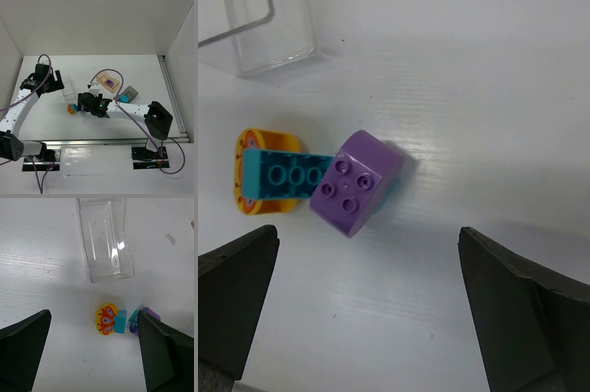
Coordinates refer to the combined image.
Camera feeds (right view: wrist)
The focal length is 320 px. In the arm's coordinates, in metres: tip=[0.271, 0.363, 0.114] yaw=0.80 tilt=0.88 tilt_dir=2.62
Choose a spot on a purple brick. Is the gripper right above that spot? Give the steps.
Purple brick: pixel (355, 181)
Where the gripper would land: (409, 215)
Offset right in the image ≈ -0.017 m
Offset up in the image ≈ 0.025 m
Image right, in the arm's axes = (cos(yaw), sin(yaw)) = (cos(0.80), sin(0.80)) = (0.697, 0.717)
Image up, in the arm's axes = (-sin(yaw), cos(yaw)) = (-0.717, 0.697)
Move = offset right · image right + offset up · image up = -0.017 · (0.697, 0.717) + 0.025 · (-0.717, 0.697) = (-0.030, 0.005) m
Goal = tip + move = (0.271, 0.363) + (-0.030, 0.005) = (0.241, 0.368) m
Length of the move = √((-0.030)² + 0.005²) = 0.030 m
Lined up (within 0.02 m)? 0.030 ≥ 0.02, so no
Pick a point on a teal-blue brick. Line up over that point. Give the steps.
Teal-blue brick: pixel (282, 176)
Where the gripper would land: (409, 215)
Offset right in the image ≈ -0.074 m
Offset up in the image ≈ 0.029 m
Image right, in the arm's axes = (cos(yaw), sin(yaw)) = (cos(0.80), sin(0.80)) = (0.697, 0.717)
Image up, in the arm's axes = (-sin(yaw), cos(yaw)) = (-0.717, 0.697)
Move = offset right · image right + offset up · image up = -0.074 · (0.697, 0.717) + 0.029 · (-0.717, 0.697) = (-0.072, -0.033) m
Goal = tip + move = (0.271, 0.363) + (-0.072, -0.033) = (0.199, 0.330) m
Length of the move = √((-0.072)² + (-0.033)²) = 0.079 m
Lined up to begin with (within 0.02 m)? 0.079 ≥ 0.02, so no
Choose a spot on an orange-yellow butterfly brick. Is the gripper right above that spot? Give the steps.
Orange-yellow butterfly brick: pixel (278, 141)
Where the gripper would land: (409, 215)
Offset right in the image ≈ -0.093 m
Offset up in the image ≈ 0.055 m
Image right, in the arm's axes = (cos(yaw), sin(yaw)) = (cos(0.80), sin(0.80)) = (0.697, 0.717)
Image up, in the arm's axes = (-sin(yaw), cos(yaw)) = (-0.717, 0.697)
Move = offset right · image right + offset up · image up = -0.093 · (0.697, 0.717) + 0.055 · (-0.717, 0.697) = (-0.104, -0.028) m
Goal = tip + move = (0.271, 0.363) + (-0.104, -0.028) = (0.167, 0.335) m
Length of the move = √((-0.104)² + (-0.028)²) = 0.108 m
Lined up (within 0.02 m)? 0.108 ≥ 0.02, so no
